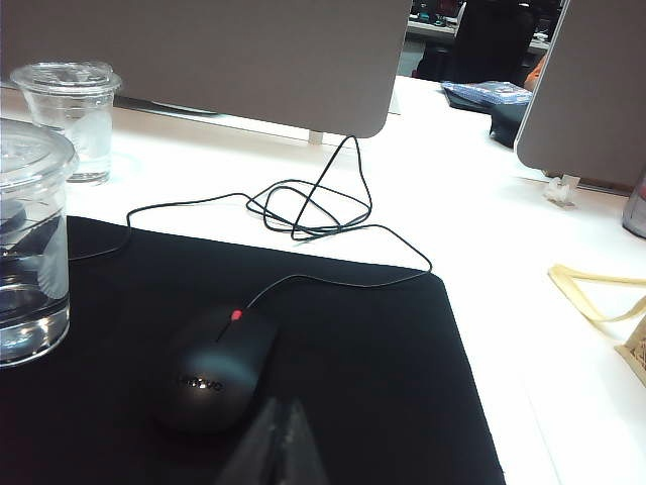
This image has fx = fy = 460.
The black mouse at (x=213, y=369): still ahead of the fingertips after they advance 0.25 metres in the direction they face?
no
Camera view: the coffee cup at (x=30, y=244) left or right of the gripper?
Looks like left.
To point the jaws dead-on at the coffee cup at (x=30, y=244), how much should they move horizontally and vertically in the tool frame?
To line the gripper up with the coffee cup at (x=30, y=244) in its own frame, it should move 0.150 metres left and 0.046 metres down.
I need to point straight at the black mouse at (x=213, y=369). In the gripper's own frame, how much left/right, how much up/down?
Move the gripper 0.058 metres left and 0.113 metres down.
